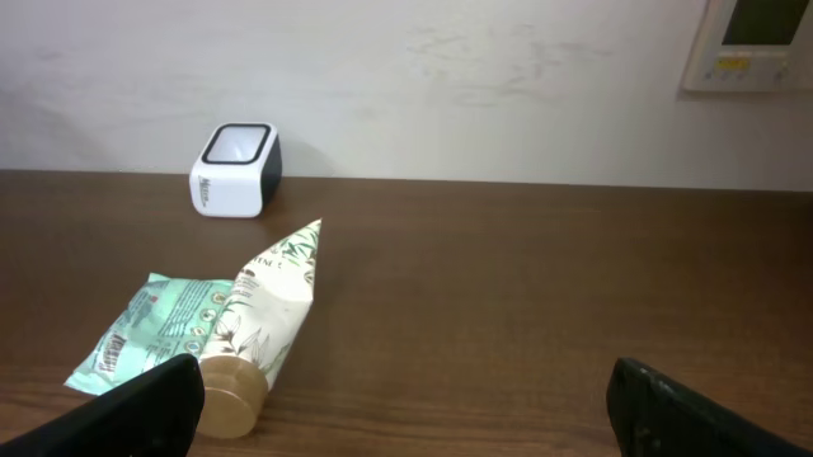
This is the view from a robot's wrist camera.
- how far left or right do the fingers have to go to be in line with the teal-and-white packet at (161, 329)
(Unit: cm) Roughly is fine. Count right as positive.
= -18
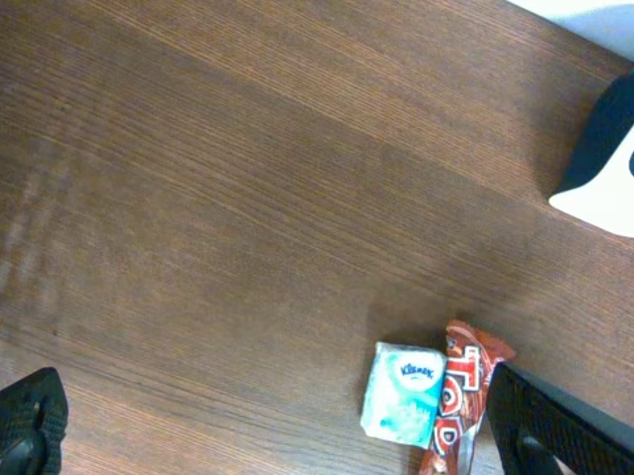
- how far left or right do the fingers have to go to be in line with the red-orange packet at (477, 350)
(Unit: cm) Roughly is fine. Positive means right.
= 15
